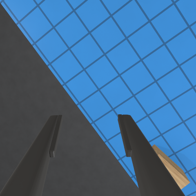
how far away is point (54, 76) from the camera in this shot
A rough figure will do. 4 ft
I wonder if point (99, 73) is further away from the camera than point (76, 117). no
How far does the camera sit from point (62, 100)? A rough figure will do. 4 ft
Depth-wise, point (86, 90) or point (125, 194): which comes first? point (86, 90)
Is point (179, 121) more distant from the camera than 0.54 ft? yes
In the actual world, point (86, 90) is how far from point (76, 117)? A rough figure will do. 3 ft
